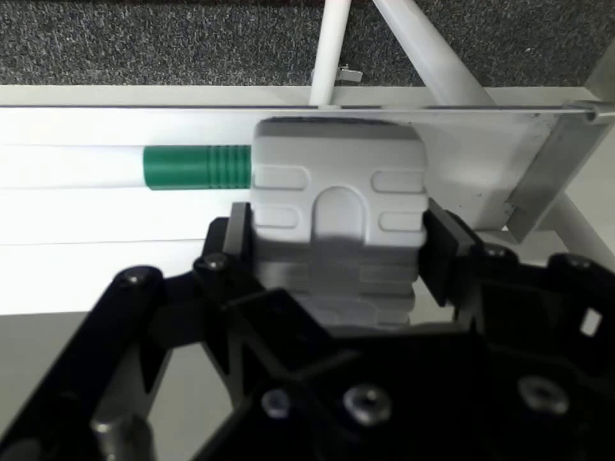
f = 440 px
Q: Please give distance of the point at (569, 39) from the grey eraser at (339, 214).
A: 98.6 cm or so.
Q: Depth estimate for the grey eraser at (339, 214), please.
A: 15.9 cm or so.
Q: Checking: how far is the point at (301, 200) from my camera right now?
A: 15.6 cm.
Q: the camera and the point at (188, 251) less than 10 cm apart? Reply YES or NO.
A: NO.
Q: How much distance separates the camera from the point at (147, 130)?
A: Depth: 15.7 cm.
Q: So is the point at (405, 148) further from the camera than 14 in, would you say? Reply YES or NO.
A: NO.
